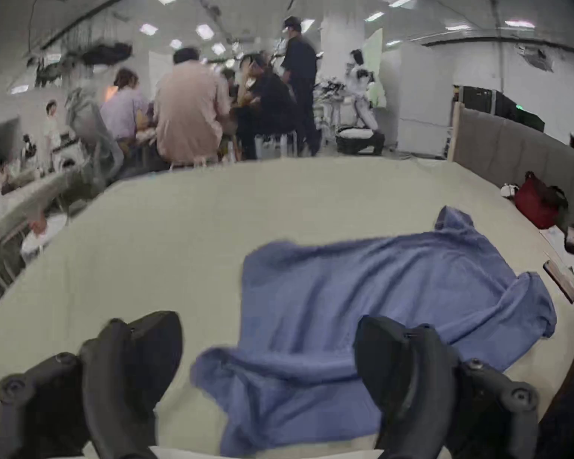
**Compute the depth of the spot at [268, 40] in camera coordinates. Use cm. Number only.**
512

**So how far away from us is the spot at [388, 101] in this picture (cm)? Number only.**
280

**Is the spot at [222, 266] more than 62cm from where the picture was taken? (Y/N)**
N.

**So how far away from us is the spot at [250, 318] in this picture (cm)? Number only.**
28

